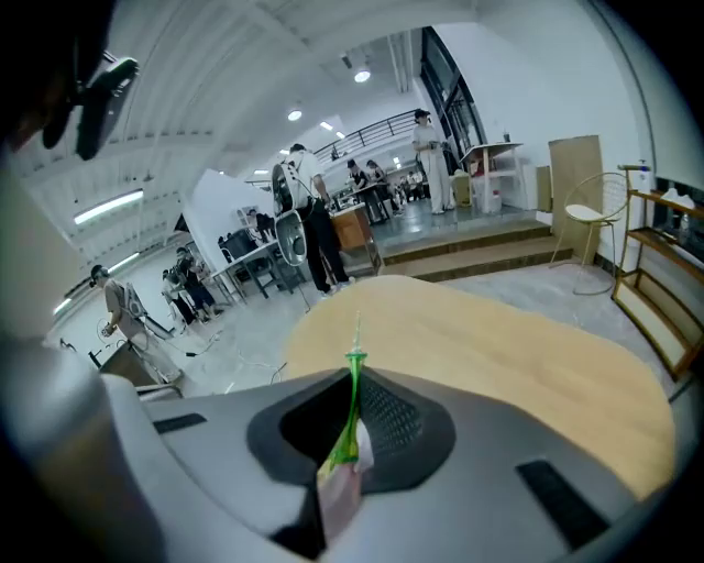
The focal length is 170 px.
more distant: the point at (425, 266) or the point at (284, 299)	The point at (284, 299).
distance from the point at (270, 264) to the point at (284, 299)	0.61 m.
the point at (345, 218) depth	1.54 m.
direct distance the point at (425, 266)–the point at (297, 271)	1.83 m.
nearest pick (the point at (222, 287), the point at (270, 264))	The point at (270, 264).
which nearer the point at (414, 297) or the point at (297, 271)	The point at (414, 297).
